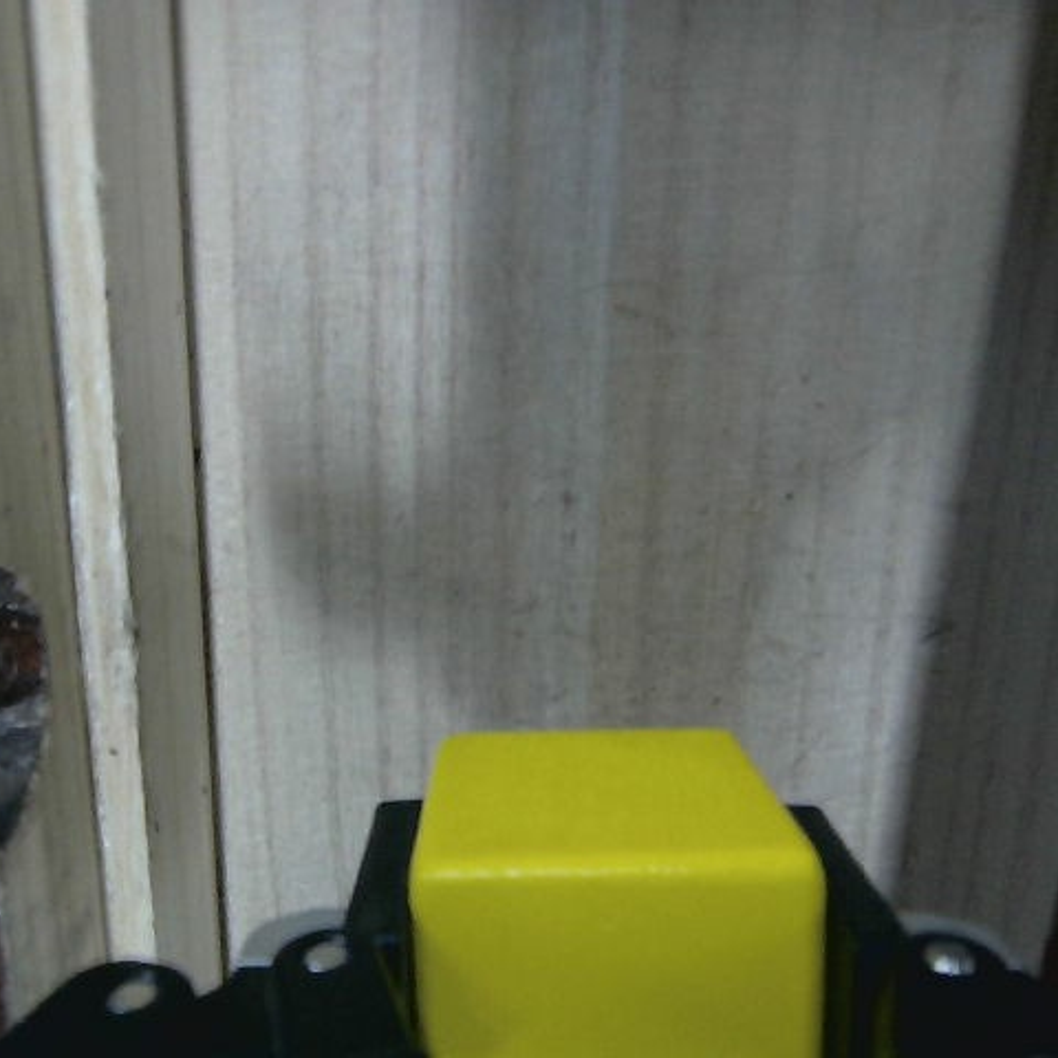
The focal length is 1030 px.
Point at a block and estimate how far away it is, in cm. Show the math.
Location: (618, 891)
Edge pixels: (413, 893), (823, 893)
Size in the image = 823 - 413 = 410 px
Physical size ≈ 4.9 cm
Depth = focal length · physical size / size in the image = 1030 · 4.9 / 410 = 12.3 cm
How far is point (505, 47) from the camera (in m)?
0.171
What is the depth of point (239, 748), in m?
0.204
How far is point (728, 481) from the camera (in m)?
0.191
